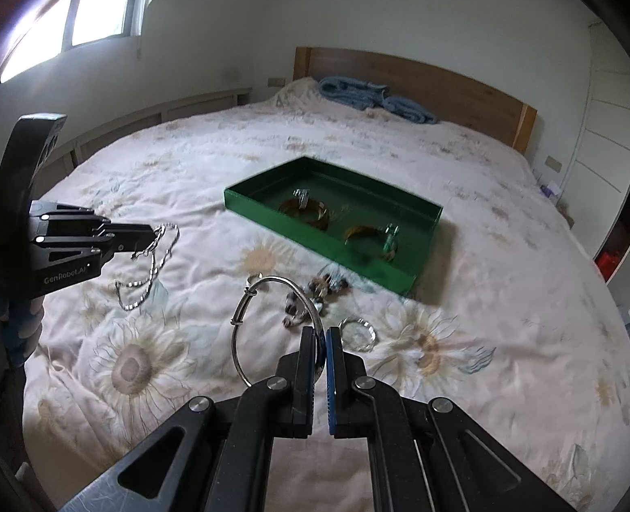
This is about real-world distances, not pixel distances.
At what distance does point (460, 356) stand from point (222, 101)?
85.95 inches

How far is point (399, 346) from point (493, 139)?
171.7 cm

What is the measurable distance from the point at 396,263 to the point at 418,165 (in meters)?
0.485

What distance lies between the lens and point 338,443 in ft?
0.497

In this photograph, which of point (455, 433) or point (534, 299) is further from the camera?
point (534, 299)

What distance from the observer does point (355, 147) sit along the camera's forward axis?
2.318 ft

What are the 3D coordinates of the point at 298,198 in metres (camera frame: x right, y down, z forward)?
(-0.026, -0.091, 0.388)

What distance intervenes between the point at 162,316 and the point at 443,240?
1.325ft

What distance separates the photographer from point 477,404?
170mm

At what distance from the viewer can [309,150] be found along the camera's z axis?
2.107 feet

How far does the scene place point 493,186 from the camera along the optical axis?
674 mm

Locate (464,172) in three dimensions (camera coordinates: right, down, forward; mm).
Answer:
(509, -294, 716)

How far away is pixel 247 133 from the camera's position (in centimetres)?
76.0

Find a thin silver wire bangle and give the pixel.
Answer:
[250,316]

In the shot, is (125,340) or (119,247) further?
(125,340)

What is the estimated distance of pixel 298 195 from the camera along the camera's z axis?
399 mm

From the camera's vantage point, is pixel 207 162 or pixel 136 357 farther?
pixel 207 162

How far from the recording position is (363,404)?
0.230ft
